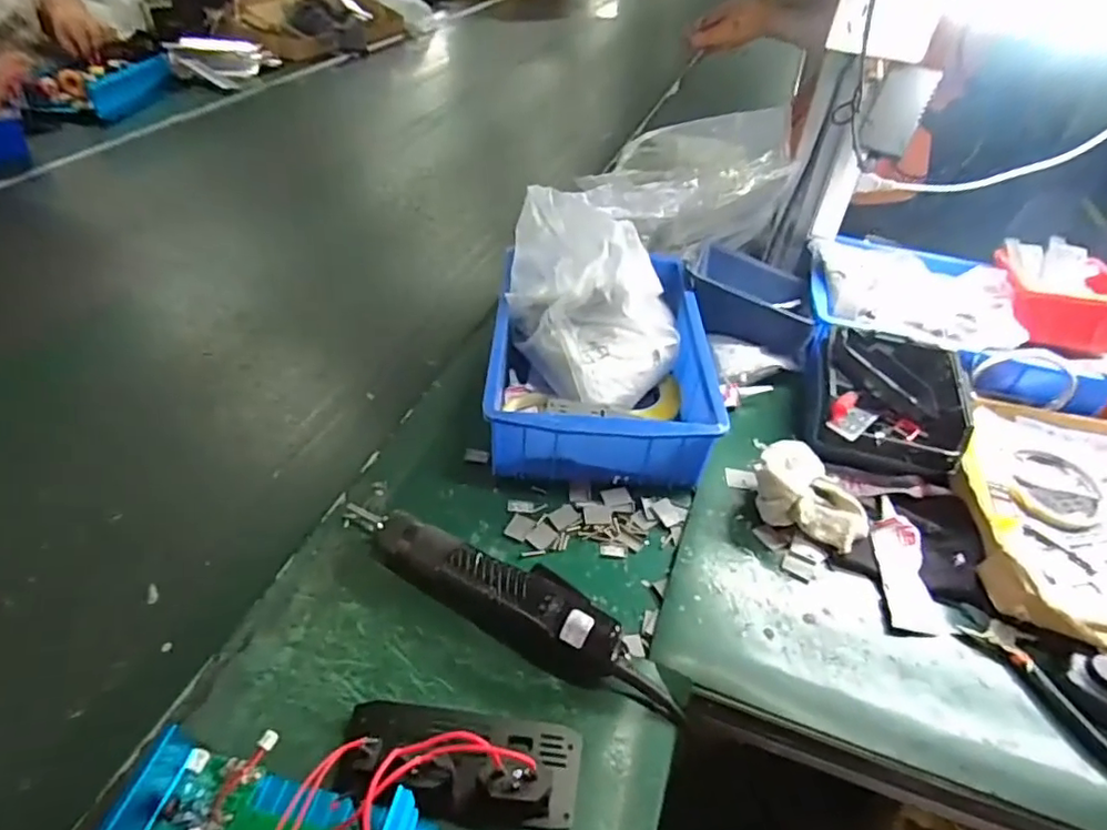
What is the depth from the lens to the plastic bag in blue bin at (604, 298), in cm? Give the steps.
Edge pixels: (585, 192), (585, 406)
Real size parallel to the image plane ~ 20.4 cm
Size in the image = 406 - 192 = 214 px
Focal length ~ 630 px
Distance = focal length * real size / size in the image = 630 * 20.4 / 214 = 60.1 cm
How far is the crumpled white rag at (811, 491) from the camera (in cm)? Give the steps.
Edge pixels: (760, 453), (850, 551)
Real size parallel to the image plane ~ 11.1 cm
Size in the image = sqrt((850 - 760)**2 + (551 - 453)**2) = 133 px
Distance = focal length * real size / size in the image = 630 * 11.1 / 133 = 52.6 cm
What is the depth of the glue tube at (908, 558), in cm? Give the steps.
Edge pixels: (882, 495), (931, 636)
Real size parallel to the image plane ~ 12.0 cm
Size in the image = sqrt((931 - 882)**2 + (636 - 495)**2) = 149 px
Distance = focal length * real size / size in the image = 630 * 12.0 / 149 = 50.7 cm
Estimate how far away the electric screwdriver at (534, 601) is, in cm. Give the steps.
Edge pixels: (348, 504), (683, 721)
Real size parallel to the image plane ~ 29.4 cm
Size in the image = sqrt((683 - 348)**2 + (721 - 504)**2) = 399 px
Distance = focal length * real size / size in the image = 630 * 29.4 / 399 = 46.4 cm
